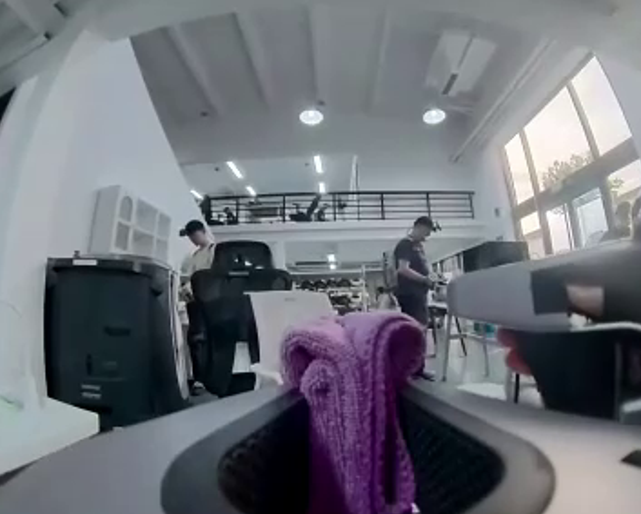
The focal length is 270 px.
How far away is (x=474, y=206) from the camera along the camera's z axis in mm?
6793

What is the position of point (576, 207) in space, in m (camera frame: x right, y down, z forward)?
(4.506, -0.855, 3.638)

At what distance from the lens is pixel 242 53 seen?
5.063 metres

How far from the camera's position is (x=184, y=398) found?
1.463m

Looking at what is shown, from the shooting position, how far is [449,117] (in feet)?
20.321

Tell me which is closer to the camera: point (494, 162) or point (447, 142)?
point (494, 162)

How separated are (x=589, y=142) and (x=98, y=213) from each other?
6.770 meters

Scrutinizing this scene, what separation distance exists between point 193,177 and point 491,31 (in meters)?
7.720

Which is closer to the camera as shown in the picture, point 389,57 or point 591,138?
point 591,138

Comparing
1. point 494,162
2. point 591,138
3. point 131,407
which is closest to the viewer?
point 131,407

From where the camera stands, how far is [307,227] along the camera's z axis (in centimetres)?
692.4

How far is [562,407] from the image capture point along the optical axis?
11.4 cm

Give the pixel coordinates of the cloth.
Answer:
[358,431]

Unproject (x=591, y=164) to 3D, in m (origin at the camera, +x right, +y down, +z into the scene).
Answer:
(4.421, -1.524, 3.150)

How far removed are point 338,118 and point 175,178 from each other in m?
4.764

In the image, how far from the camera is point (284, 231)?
270.19 inches

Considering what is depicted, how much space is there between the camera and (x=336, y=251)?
727.3 centimetres

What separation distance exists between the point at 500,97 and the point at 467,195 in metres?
2.930
